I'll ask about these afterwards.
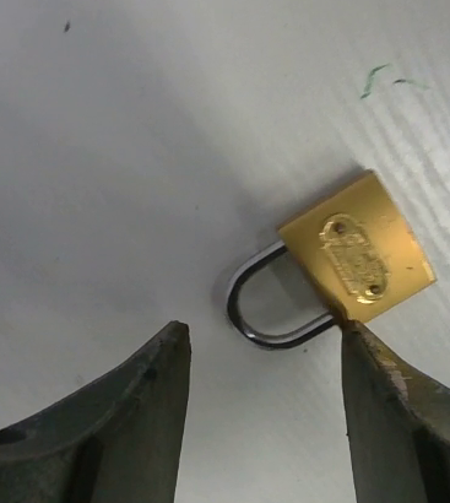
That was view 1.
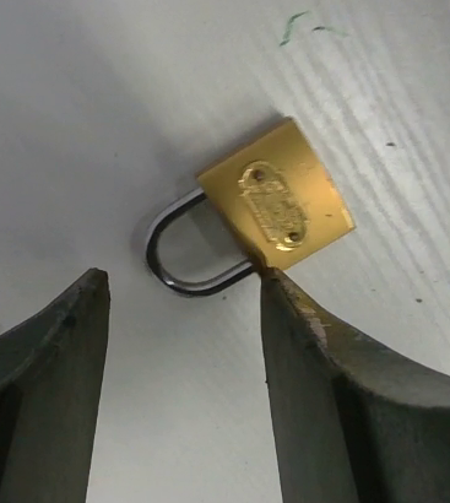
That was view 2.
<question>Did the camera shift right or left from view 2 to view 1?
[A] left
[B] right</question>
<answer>[A] left</answer>
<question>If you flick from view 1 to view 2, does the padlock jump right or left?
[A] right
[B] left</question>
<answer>[B] left</answer>
